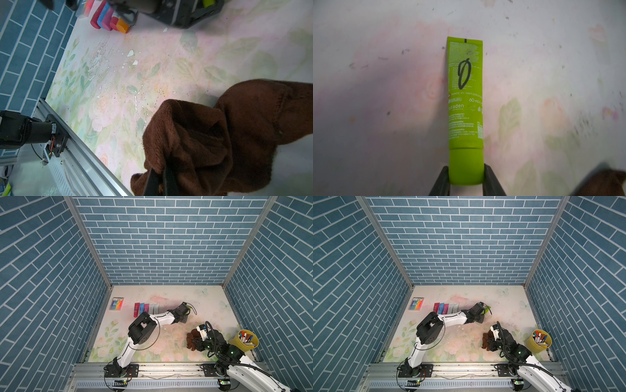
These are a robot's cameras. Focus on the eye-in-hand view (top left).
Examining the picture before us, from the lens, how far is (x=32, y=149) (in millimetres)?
465

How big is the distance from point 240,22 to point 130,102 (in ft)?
0.751

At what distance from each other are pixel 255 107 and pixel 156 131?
0.117 metres

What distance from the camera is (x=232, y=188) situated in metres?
0.118

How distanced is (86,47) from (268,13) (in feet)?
1.655

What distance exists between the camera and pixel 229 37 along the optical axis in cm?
16.7

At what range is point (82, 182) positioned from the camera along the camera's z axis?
0.872 ft

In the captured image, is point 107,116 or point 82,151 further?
point 82,151

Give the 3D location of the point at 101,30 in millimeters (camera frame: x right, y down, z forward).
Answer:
(-195, -230, 385)

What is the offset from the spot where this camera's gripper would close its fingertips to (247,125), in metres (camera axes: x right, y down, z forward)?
(0.101, -0.025, 0.029)

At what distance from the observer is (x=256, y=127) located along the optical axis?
11.9 centimetres

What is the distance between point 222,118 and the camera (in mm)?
116

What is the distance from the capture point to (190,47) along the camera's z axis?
7.73 inches

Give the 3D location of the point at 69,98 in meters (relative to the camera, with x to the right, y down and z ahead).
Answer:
(-0.318, -0.009, 0.399)

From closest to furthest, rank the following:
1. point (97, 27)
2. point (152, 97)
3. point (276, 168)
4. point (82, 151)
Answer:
point (276, 168) → point (152, 97) → point (82, 151) → point (97, 27)

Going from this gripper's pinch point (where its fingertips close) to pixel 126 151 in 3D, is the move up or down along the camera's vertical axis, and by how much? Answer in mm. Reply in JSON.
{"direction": "down", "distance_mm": 44}

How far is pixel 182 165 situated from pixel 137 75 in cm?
20.3

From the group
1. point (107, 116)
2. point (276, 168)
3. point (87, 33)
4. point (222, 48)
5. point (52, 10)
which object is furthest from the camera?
point (52, 10)

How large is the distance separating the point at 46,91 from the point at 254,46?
814mm

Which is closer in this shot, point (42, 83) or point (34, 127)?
point (34, 127)

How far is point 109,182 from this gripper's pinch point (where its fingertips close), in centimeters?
19.4

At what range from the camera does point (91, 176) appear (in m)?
0.256

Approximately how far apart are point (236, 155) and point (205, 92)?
0.273 feet

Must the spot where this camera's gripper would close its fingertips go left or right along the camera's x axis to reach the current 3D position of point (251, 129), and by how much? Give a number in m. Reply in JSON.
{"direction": "right", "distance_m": 0.104}

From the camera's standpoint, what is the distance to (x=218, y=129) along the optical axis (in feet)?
0.380

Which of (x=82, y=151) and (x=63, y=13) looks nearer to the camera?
(x=82, y=151)

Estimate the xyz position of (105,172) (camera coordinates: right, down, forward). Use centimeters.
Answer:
(-11.2, 14.4, 23.7)
